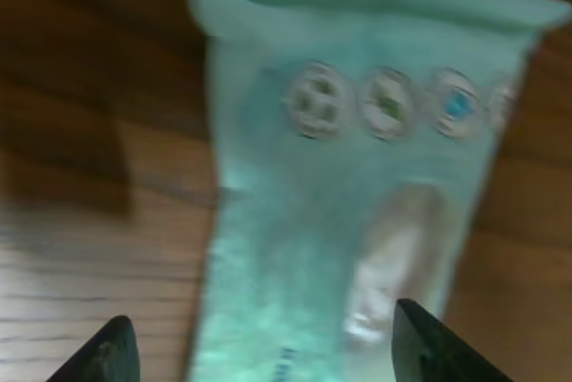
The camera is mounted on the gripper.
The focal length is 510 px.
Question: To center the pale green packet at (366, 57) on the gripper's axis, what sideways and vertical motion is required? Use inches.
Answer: 1.1 inches to the right, 1.7 inches up

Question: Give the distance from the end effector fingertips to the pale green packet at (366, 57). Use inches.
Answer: 3.0 inches

